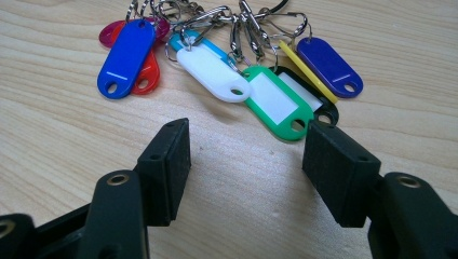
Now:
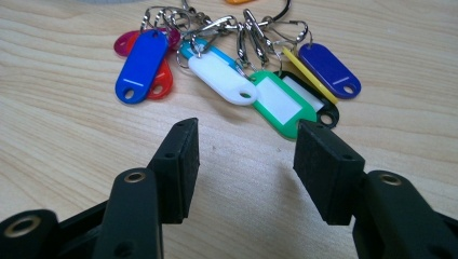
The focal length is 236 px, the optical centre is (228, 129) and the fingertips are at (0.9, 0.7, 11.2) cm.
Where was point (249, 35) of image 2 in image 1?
[244, 27]
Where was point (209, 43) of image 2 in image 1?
[200, 35]
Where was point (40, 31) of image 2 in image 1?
[21, 19]
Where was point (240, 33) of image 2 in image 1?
[234, 25]
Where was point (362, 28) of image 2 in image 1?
[365, 23]
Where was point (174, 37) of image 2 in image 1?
[163, 28]
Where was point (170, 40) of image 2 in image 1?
[158, 31]
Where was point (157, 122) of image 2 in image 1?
[141, 119]
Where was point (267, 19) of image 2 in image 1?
[264, 11]
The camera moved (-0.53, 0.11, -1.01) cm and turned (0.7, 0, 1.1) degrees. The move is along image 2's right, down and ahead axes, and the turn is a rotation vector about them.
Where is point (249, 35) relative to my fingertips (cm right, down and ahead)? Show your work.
Same point in image 1: (244, 27)
Lens distortion: small
With the camera's turn undone = (244, 27) rotated by (-0.7, 0, -1.1) degrees = (242, 30)
Shift in x = 242 - 249 = -7 px, too small to triangulate
Depth ≈ 15.7 cm
Right of the camera = (x - centre x) * depth / focal length = (249 - 228) * 15.7 / 236 = 1.4 cm
Down from the camera = (y - centre y) * depth / focal length = (35 - 129) * 15.7 / 236 = -6.3 cm
Offset = (right, down, depth) - fingertips = (1.4, -6.3, 15.7) - (0.9, 0.7, 11.2) = (0.5, -7.0, 4.5) cm
Between the fingers? no
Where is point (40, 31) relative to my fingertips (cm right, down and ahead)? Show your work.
Same point in image 1: (21, 19)
Lens distortion: small
With the camera's turn undone = (21, 19) rotated by (-0.7, 0, -1.1) degrees = (20, 26)
Shift in x = 20 - 40 = -20 px
Pixels from centre = 20 - 228 = -208 px
Depth = (focal length * move right - pixels from centre * move ahead) / shift = (236 * (-0.53) - (-208) * (-1.01)) / (-20) = (-125.08 - 210.08) / (-20) = -335.16 / (-20) = 16.8 cm
Right of the camera ≈ -13.6 cm
Down from the camera ≈ -7.0 cm
Offset = (right, down, depth) - fingertips = (-13.6, -7.0, 16.8) - (0.9, 0.7, 11.2) = (-14.5, -7.7, 5.6) cm
Between the fingers? no
